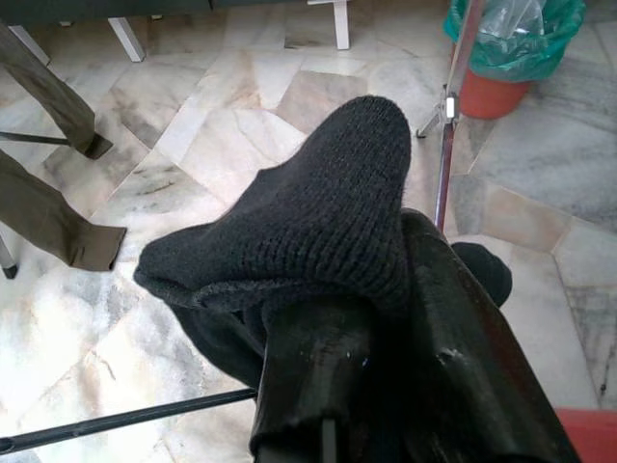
The spot at pixel (560,83) appears at a camera distance of 110.5 cm.
In the depth comparison of the knit at (318,211) and the spot at pixel (601,69), the closer one is the knit at (318,211).
From the viewpoint of this photo, the spot at pixel (107,331) is 92.4 cm away.
The depth at the spot at pixel (465,143) is 105.2 cm.
